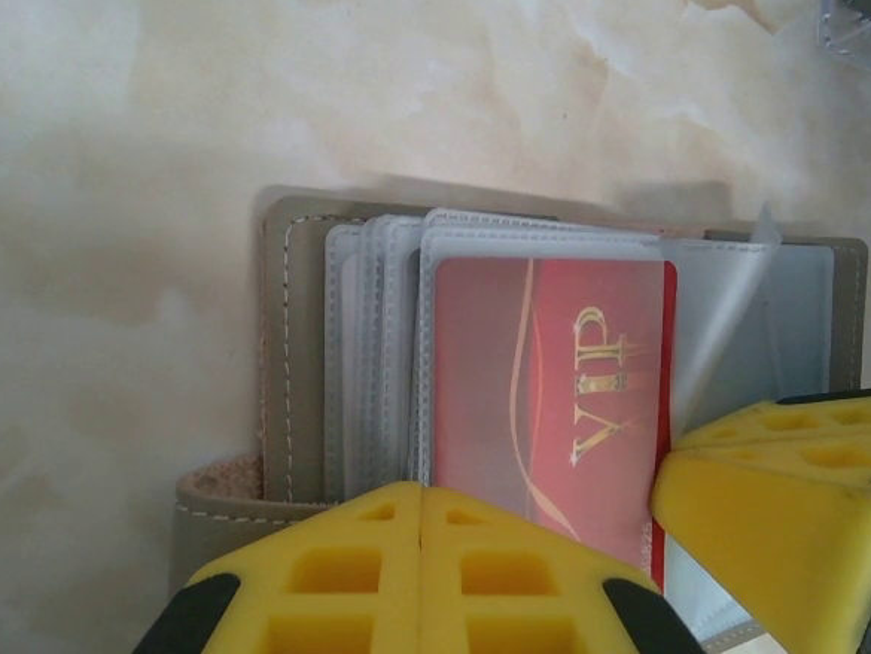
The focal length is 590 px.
> Approach-axis distance from fingertips to the red VIP card at column 545, row 386, please. Give it in cm.
~1.8 centimetres.
> Does the end effector need a leftward or rightward shift to align with the red VIP card at column 545, row 386?
Right.
> Work out whether, in its camera frame, the gripper shifts up or down to point straight at the red VIP card at column 545, row 386.
Up.
